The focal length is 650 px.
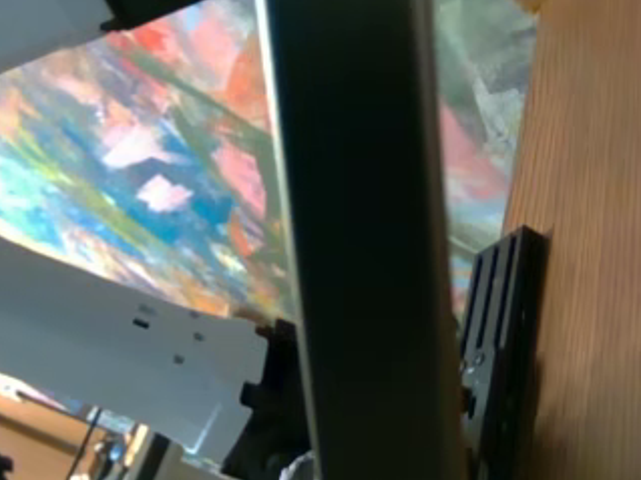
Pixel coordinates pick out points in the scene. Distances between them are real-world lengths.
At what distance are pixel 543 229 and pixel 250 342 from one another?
0.260 meters

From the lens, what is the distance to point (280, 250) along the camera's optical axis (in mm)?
1387

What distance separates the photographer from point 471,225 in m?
1.109

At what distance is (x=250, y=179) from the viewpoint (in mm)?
1217

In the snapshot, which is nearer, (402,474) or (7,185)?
(402,474)

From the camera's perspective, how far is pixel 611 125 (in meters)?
0.474

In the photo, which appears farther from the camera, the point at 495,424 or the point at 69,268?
the point at 495,424

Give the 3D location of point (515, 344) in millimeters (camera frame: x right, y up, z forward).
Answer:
(131, -70, 432)

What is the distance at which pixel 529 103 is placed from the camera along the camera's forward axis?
0.633 m

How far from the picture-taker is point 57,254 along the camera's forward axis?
1.750m

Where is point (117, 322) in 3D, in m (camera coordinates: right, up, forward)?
(-0.101, -0.041, 0.327)

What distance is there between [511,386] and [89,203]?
1.250 m

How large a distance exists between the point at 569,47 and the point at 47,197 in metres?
1.256

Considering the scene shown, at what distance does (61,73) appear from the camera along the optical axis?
1.138 m

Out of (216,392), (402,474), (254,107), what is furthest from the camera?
(254,107)

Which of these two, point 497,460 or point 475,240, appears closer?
point 497,460

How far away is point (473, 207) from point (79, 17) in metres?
0.907

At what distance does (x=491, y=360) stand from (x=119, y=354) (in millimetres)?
235

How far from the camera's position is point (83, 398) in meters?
0.319

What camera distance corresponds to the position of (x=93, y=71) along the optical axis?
43.54 inches

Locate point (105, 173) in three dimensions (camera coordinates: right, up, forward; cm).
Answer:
(-43.9, 13.5, 135.1)

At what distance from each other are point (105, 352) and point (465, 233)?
0.892 meters

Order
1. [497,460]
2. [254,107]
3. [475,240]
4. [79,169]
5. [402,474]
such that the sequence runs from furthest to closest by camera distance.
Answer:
1. [79,169]
2. [475,240]
3. [254,107]
4. [497,460]
5. [402,474]
